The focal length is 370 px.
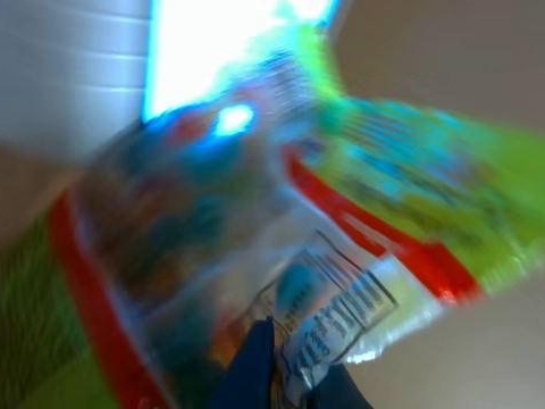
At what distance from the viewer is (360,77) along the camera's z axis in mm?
236

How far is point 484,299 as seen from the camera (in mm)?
286

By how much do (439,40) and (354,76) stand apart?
0.054 meters

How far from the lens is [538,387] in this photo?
0.986 ft

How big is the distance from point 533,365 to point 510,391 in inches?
1.31

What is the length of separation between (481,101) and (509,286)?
148 mm

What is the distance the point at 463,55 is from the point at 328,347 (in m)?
0.200

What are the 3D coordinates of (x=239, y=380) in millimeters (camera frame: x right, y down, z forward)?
(-6, 30, 64)

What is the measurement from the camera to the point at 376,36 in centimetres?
21.9

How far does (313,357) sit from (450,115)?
0.204 meters

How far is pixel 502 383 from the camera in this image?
31.2cm

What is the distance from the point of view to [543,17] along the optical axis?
18.1cm

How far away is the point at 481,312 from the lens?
0.293 m

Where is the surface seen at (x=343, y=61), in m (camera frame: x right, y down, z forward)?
(0.046, -0.092, 0.236)

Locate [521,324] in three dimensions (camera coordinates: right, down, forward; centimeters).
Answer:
(20.0, 9.6, 28.5)

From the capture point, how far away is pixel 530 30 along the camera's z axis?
0.610 feet

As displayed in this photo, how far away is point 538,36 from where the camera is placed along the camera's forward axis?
18.6 centimetres
